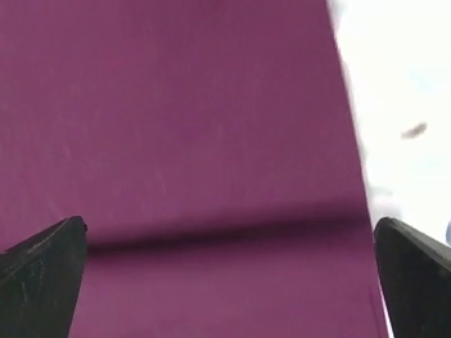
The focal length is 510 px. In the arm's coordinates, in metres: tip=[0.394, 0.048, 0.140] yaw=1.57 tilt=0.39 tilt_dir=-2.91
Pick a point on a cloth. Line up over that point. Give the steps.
Cloth: pixel (125, 5)
Where the gripper would land: (255, 87)
Offset right in the picture ≈ -0.063 m
Offset up in the picture ≈ 0.041 m
Picture right, in the arm's axes = (cos(yaw), sin(yaw)) = (cos(1.57), sin(1.57)) = (0.001, 1.000)
Picture up, in the arm's axes = (-sin(yaw), cos(yaw)) = (-1.000, 0.001)
Move = offset right * picture right + offset up * picture up = -0.063 * (0.001, 1.000) + 0.041 * (-1.000, 0.001) = (-0.041, -0.063) m
Target = tip + move = (0.394, 0.048) + (-0.041, -0.063) = (0.353, -0.015) m
Length of the move = sqrt((-0.041)^2 + (-0.063)^2) = 0.075 m
Lined up to begin with (within 0.02 m)? 0.075 >= 0.02, so no
